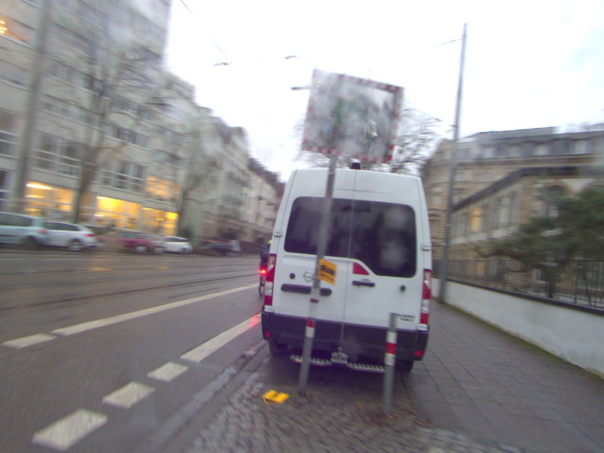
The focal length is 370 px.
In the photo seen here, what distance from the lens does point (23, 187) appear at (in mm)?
28738

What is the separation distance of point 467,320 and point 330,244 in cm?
821

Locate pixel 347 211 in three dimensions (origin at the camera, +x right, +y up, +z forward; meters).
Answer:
(0.52, 0.16, 4.27)

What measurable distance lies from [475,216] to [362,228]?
32954mm

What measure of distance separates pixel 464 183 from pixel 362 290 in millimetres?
52324

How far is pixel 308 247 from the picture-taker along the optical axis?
175 inches

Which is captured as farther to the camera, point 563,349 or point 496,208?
point 496,208

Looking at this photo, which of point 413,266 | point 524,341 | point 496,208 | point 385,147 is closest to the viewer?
point 385,147

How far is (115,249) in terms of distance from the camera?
23.2m

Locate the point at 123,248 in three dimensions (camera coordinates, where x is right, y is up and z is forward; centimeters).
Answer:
(-1133, -137, 2336)

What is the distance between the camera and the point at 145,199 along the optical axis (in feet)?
126

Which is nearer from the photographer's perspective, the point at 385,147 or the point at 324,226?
the point at 385,147

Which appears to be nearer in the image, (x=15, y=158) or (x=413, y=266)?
(x=413, y=266)

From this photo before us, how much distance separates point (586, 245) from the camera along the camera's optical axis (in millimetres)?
15118

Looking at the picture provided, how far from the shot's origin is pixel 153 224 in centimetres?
4355

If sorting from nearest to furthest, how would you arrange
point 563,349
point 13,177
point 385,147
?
point 385,147, point 563,349, point 13,177

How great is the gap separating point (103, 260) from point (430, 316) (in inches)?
607

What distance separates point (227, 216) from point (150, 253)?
31980 mm

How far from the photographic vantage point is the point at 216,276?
15.1 metres

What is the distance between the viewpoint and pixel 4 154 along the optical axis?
24.3 m

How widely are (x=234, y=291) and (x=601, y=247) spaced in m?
14.5

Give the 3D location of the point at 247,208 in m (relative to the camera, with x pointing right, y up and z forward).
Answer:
(-10.70, 3.32, 72.59)

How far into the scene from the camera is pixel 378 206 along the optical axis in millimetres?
3920
